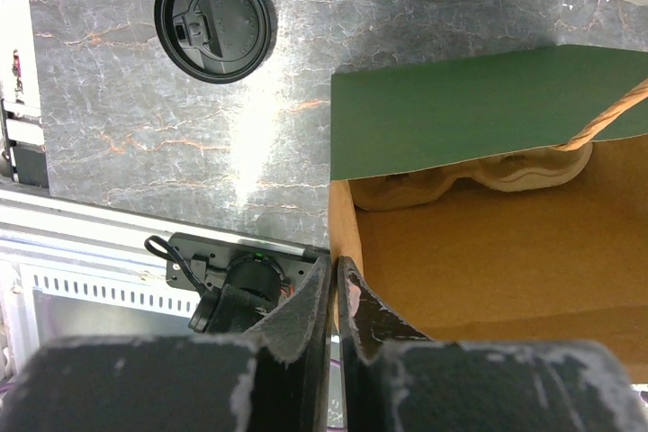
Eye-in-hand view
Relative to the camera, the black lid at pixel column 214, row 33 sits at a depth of 33.3 cm.
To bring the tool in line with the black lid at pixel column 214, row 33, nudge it left.
